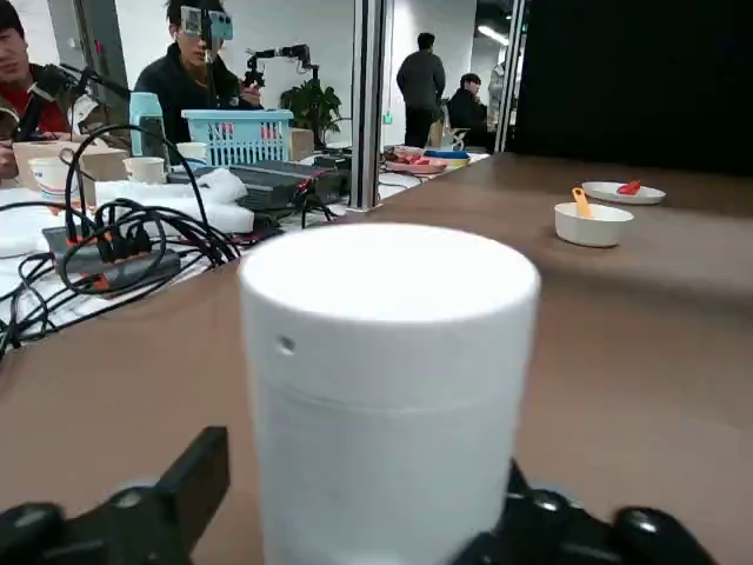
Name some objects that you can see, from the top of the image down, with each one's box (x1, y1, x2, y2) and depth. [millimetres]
- light blue bottle: [129, 92, 169, 165]; 994 mm
- blue plastic basket: [182, 109, 293, 167]; 1167 mm
- cardboard box: [289, 128, 314, 161]; 1472 mm
- cardboard box: [13, 140, 129, 205]; 827 mm
- white paper cup: [176, 142, 207, 162]; 1108 mm
- white paper cup: [124, 157, 166, 184]; 815 mm
- white paper cup: [28, 157, 80, 204]; 796 mm
- red strawberry: [618, 180, 641, 195]; 1087 mm
- white plate: [582, 181, 666, 205]; 1071 mm
- orange spoon: [572, 187, 593, 219]; 767 mm
- white bowl: [554, 202, 634, 247]; 687 mm

